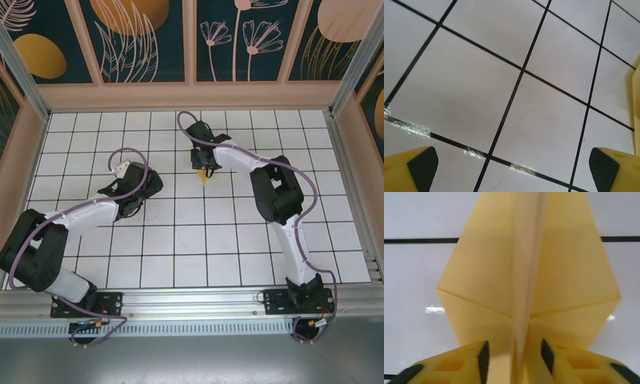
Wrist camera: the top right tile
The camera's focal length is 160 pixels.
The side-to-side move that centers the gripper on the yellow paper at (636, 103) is 18 centimetres right.
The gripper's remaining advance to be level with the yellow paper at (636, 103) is 14 centimetres.
